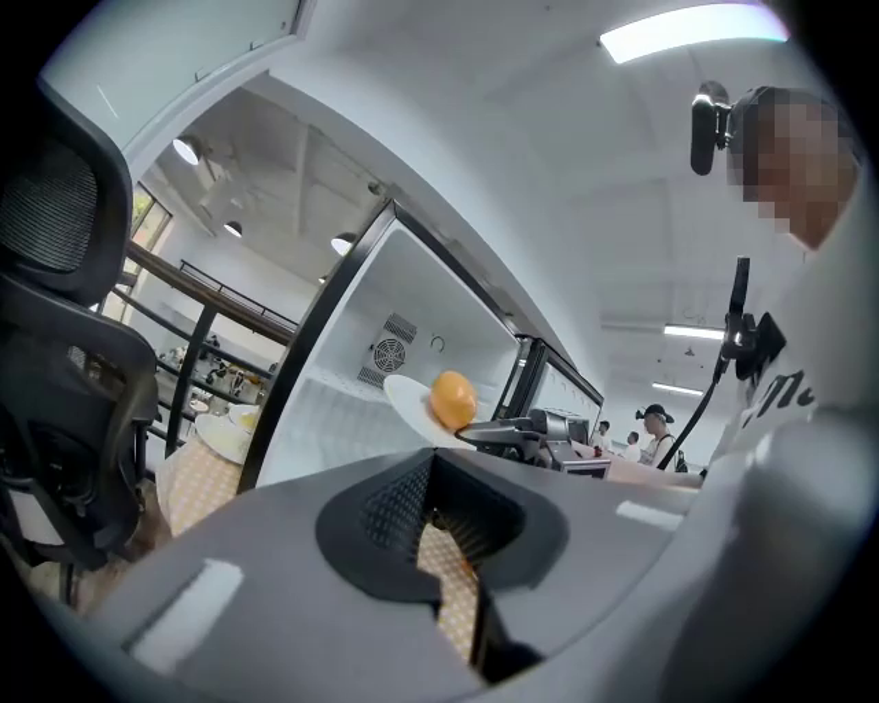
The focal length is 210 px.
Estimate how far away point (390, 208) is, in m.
0.23
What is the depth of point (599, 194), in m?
1.59
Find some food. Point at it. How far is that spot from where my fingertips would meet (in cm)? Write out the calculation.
Where the fingertips would meet: pixel (453, 445), depth ≈ 11.0 cm
Food: pixel (453, 394), depth ≈ 28.1 cm
Ahead = object depth - fingertip depth = 28.1 - 11.0 = 17.1 cm
Right of the fingertips ≈ 1.2 cm
Down from the fingertips ≈ 0.8 cm
Straight-line distance = sqrt(ahead^2 + right^2 + down^2) = sqrt(17.1^2 + 1.2^2 + 0.8^2) = 17.2 cm
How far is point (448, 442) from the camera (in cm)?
25.1
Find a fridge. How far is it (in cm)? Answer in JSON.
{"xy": [398, 306], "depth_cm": 48.4}
